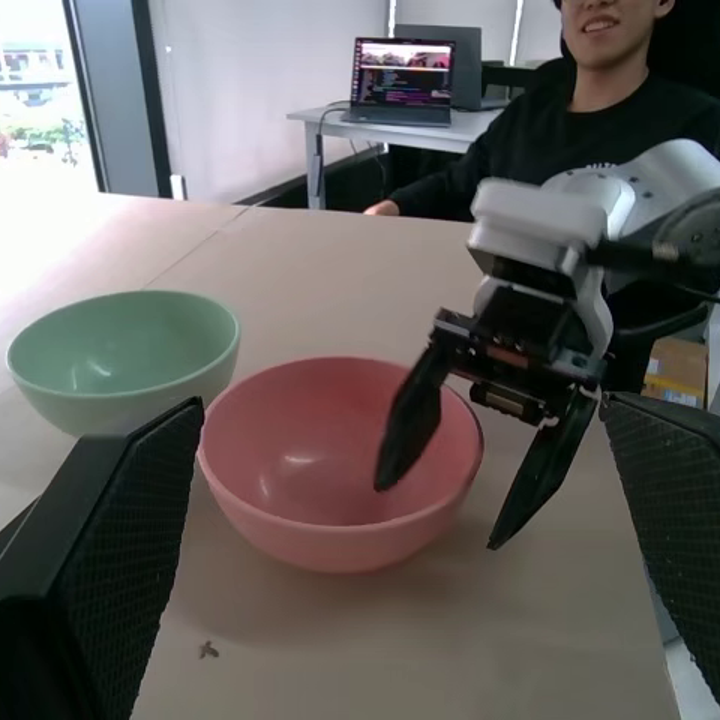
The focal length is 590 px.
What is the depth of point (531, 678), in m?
0.226
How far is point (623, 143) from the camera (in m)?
0.869
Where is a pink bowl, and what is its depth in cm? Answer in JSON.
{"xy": [294, 434], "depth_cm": 32.8}
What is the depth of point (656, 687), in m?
0.224
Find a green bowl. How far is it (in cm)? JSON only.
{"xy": [107, 360], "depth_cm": 38.3}
